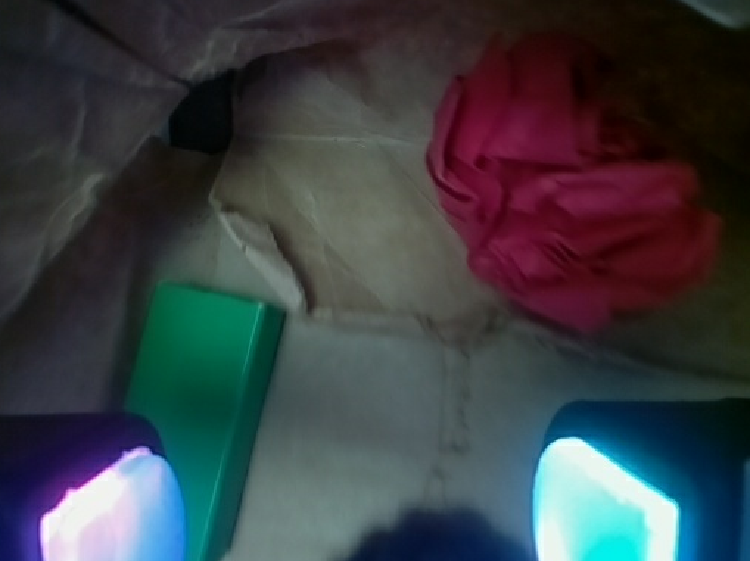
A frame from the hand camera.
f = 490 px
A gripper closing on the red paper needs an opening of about 58 millimetres.
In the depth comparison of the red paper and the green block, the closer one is the red paper.
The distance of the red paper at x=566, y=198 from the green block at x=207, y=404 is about 87 millimetres.
